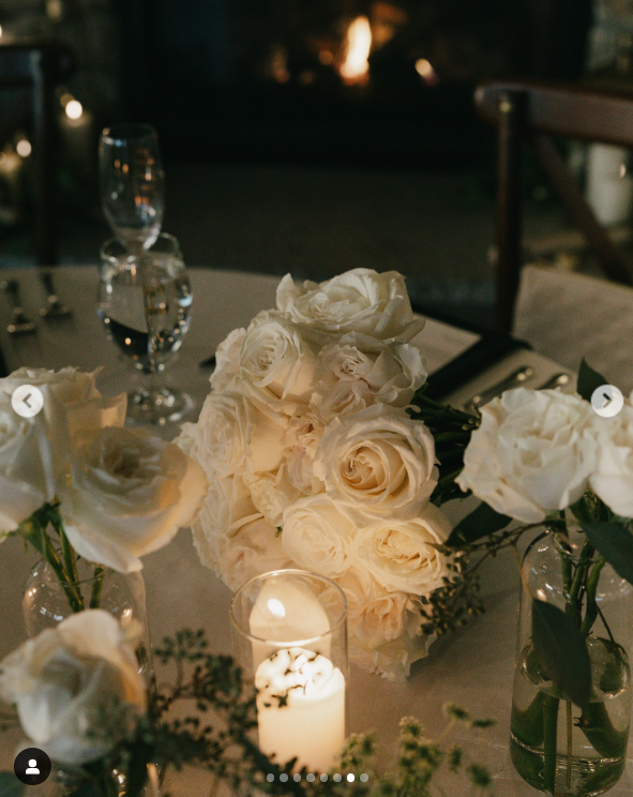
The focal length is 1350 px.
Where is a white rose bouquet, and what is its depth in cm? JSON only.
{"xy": [331, 459], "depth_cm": 96.2}
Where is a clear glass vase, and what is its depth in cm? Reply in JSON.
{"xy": [89, 596], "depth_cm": 93.4}
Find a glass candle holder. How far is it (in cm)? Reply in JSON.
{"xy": [295, 664], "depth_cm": 92.3}
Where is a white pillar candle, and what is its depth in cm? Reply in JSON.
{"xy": [301, 708], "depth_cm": 93.3}
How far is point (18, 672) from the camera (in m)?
0.766
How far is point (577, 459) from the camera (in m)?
0.837
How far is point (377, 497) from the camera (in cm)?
95.8
